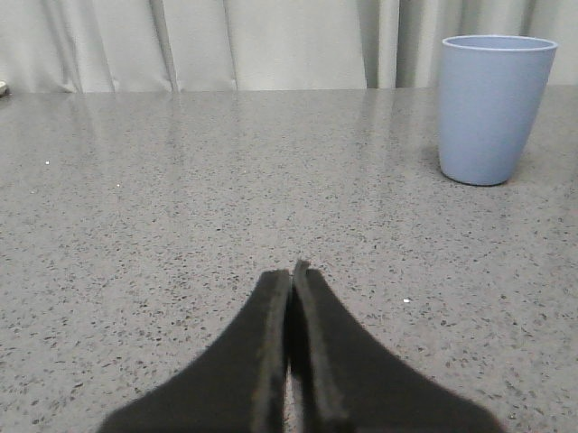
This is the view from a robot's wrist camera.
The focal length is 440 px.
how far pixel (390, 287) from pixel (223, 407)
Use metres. They're about 0.190 m apart.
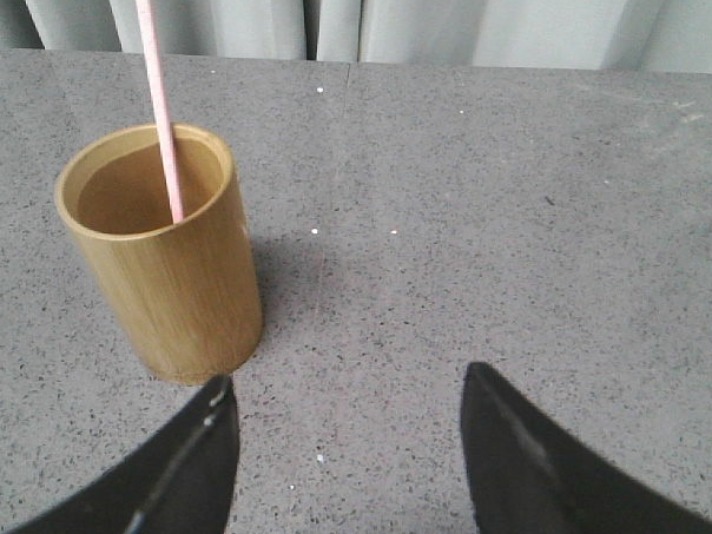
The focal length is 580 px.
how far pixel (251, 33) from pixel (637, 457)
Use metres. They're about 0.483 m apart.
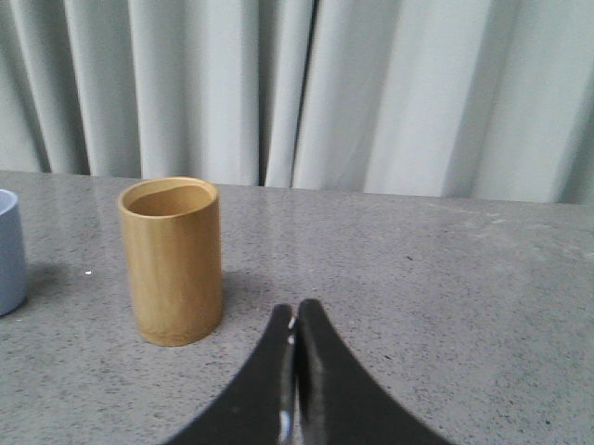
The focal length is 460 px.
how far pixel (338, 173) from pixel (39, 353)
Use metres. They're about 0.477 m apart.
